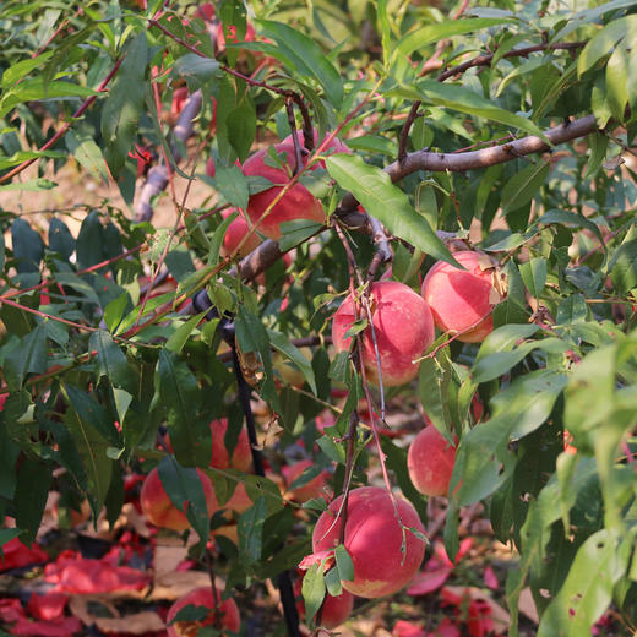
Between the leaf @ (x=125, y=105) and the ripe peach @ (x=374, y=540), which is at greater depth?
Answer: The ripe peach.
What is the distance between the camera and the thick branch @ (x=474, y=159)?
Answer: 91.6 centimetres.
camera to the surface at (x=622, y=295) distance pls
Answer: 89.5 centimetres.
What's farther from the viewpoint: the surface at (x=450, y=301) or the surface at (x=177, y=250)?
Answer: The surface at (x=177, y=250).
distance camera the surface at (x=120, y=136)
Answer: 80.4 centimetres.
